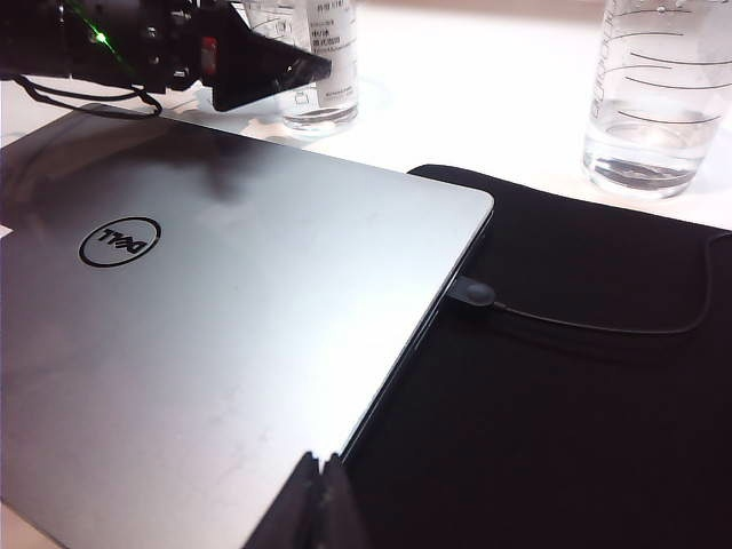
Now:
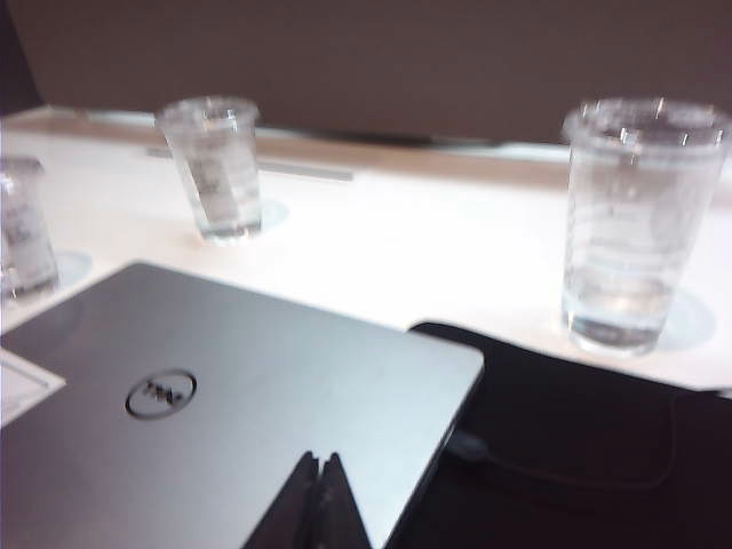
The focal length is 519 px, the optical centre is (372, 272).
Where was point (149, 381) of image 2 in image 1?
[106, 228]
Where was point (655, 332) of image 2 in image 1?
[690, 172]
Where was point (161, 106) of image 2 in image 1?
out of view
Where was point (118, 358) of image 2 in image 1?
[71, 204]
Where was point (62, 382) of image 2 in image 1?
[7, 230]
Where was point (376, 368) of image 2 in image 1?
[368, 212]
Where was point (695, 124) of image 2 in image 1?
out of view
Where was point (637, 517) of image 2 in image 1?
[663, 364]
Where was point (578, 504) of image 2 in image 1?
[595, 352]
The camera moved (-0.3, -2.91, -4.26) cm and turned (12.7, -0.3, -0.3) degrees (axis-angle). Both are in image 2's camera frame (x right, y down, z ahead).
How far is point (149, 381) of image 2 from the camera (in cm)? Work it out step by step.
Match in image 1: (106, 228)
Lens distortion: small
With the camera's turn undone = (106, 228) rotated by (-12.7, 0.3, 0.3) degrees = (108, 342)
Disparity in x = 108 - 149 = -41 px
Pixels from centre = 108 - 372 = -264 px
Depth = (focal length * move right - pixels from centre * move ahead) / disparity = (519 * (-0.3) - (-264) * (-4.26)) / (-41) = (-155.7 - 1124.64) / (-41) = -1280.34 / (-41) = 31.2 cm
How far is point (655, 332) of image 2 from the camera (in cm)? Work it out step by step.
Match in image 1: (690, 172)
Lens distortion: small
With the camera's turn undone = (690, 172) rotated by (-12.7, 0.3, 0.3) degrees = (688, 290)
Disparity in y = 290 - 332 = -42 px
Pixels from centre = 290 - 272 = 18 px
Depth = (focal length * move down - pixels from centre * move ahead) / disparity = (519 * (-2.91) - 18 * (-4.26)) / (-42) = (-1510.29 - (-76.68)) / (-42) = -1433.61 / (-42) = 34.1 cm
